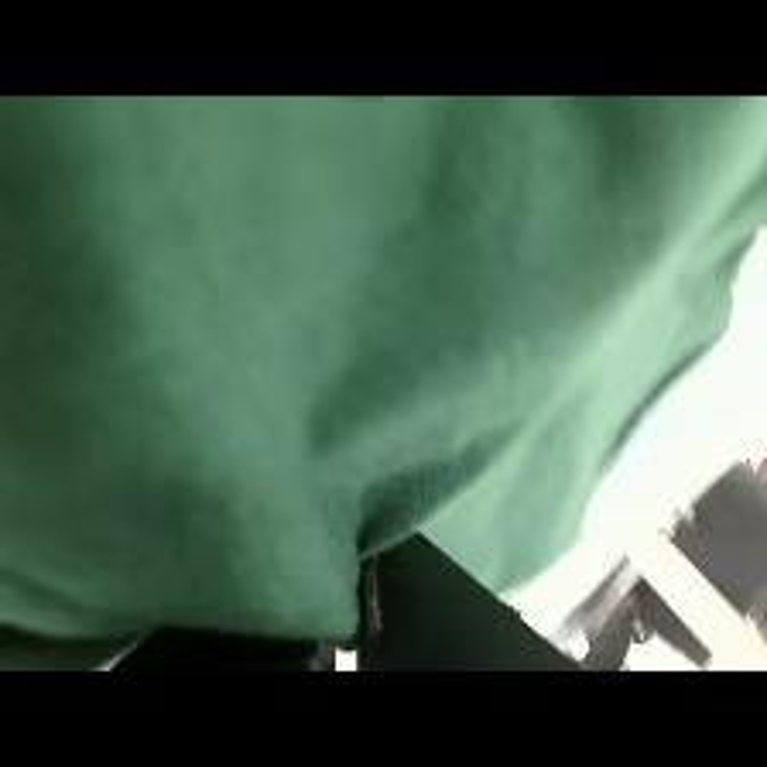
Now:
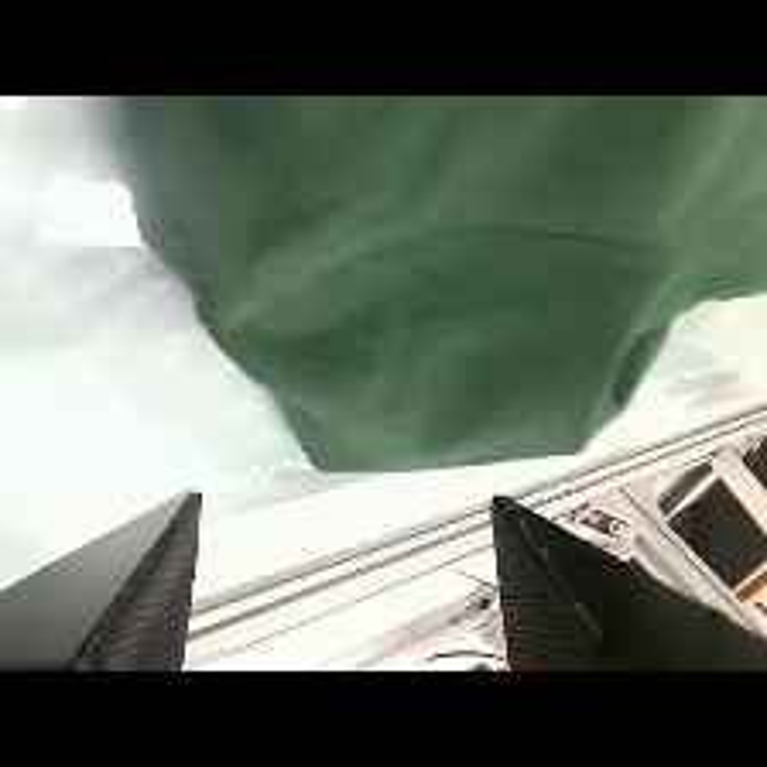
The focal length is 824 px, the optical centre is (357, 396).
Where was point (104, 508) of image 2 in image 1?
out of view
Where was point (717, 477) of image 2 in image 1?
[630, 570]
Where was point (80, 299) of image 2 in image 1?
out of view
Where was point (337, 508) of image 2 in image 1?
out of view
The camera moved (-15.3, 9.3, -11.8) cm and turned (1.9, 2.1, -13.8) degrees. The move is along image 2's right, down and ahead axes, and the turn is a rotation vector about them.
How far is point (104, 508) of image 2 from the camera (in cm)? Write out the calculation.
Match in image 1: out of view, so can't triangulate
Depth: about 21.6 cm
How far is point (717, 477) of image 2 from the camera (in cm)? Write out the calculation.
Match in image 1: (630, 570)
Lens distortion: small
Without the rotation = (630, 570) rotated by (-1.9, -2.1, 13.8) degrees = (547, 653)
Shift in y = 653 - 477 = 176 px
Pixels from centre = 653 - 396 = 257 px
Depth = (focal length * move down - pixels from centre * move ahead) / shift = (824 * 9.3 - 257 * (-11.8)) / 176 = (7663.2 - (-3032.6)) / 176 = 10695.8 / 176 = 60.8 cm
